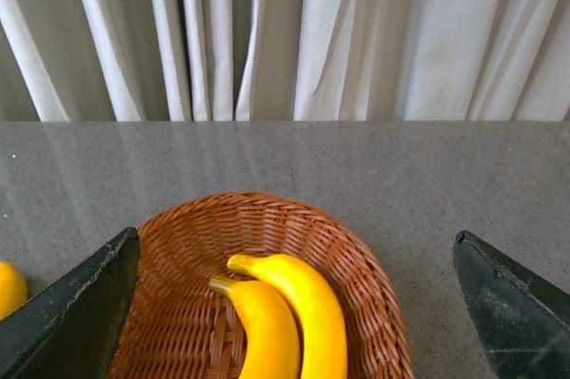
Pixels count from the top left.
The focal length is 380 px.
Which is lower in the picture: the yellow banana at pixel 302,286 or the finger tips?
the yellow banana at pixel 302,286
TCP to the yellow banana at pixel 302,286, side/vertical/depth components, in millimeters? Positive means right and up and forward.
22, -184, 144
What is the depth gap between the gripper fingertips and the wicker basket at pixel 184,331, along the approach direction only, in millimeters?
128
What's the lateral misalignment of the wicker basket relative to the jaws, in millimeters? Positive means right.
-78
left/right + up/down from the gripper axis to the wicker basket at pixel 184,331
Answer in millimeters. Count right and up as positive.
-78, -223
